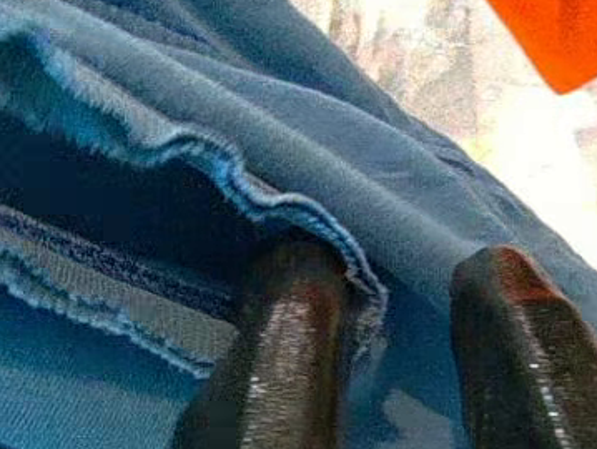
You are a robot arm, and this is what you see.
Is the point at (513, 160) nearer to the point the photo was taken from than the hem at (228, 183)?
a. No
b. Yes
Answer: a
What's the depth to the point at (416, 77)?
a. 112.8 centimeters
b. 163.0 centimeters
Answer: a
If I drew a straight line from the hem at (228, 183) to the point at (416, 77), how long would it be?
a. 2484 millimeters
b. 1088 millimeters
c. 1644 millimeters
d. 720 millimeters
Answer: b
